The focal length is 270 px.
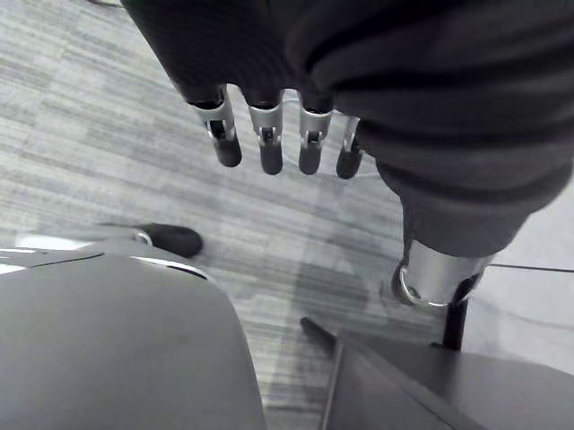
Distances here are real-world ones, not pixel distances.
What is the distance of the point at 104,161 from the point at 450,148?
0.673 m

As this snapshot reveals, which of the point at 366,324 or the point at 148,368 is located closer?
the point at 148,368

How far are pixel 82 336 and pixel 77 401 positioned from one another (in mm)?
30

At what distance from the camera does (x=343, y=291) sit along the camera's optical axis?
680 millimetres

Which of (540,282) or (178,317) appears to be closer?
(178,317)

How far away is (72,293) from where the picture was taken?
0.427ft

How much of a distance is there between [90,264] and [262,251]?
47.8 cm

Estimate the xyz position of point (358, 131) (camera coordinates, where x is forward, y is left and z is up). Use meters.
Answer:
(0.071, -0.017, 0.024)

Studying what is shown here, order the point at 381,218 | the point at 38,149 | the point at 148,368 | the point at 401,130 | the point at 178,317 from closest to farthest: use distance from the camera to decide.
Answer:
the point at 401,130, the point at 148,368, the point at 178,317, the point at 38,149, the point at 381,218

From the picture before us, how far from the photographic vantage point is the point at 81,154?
55.5cm

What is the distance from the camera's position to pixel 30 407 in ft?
0.254

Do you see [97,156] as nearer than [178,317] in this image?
No

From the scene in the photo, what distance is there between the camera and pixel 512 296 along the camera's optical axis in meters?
0.616

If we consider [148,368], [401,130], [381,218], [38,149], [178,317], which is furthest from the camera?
[381,218]

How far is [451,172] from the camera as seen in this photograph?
6.4 cm

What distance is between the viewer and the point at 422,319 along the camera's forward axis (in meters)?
0.729

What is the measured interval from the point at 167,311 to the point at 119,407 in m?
0.063

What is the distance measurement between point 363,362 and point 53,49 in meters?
0.820

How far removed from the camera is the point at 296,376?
2.079 ft

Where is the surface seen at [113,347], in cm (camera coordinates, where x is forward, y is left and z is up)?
(11.1, 7.4, -5.1)

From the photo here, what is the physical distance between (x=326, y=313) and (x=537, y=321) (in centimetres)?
44.0

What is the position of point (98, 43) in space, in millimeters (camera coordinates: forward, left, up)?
(578, 421, 387)

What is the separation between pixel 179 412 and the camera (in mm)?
102
